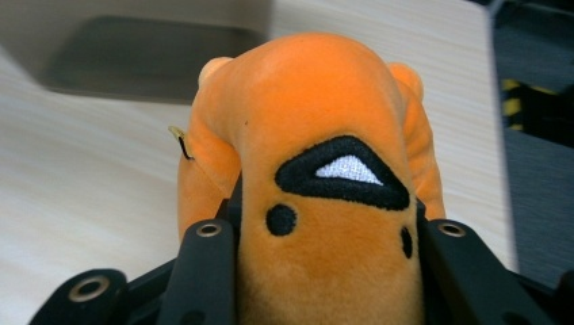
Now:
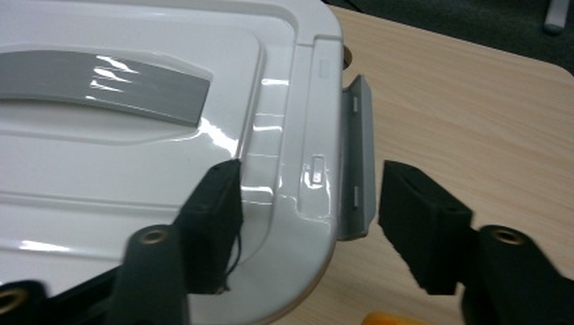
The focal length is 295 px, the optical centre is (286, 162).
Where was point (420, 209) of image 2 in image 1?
on the gripper
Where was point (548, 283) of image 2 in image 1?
on the gripper
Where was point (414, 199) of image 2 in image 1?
on the gripper
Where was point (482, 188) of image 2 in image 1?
[420, 61]
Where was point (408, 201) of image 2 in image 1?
on the gripper
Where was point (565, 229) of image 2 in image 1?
[481, 85]
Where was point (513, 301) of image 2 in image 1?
on the gripper
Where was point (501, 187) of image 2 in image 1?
[434, 61]
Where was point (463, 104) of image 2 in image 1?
[403, 17]
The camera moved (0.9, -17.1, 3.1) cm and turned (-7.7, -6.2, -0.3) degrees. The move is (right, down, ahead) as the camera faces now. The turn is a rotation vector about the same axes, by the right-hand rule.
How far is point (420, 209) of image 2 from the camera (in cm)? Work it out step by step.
Match in image 1: it moves with the camera, so can't triangulate
Estimated depth ≈ 7.5 cm
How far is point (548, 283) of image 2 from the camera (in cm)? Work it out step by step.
Match in image 1: it moves with the camera, so can't triangulate
Estimated depth ≈ 5.2 cm
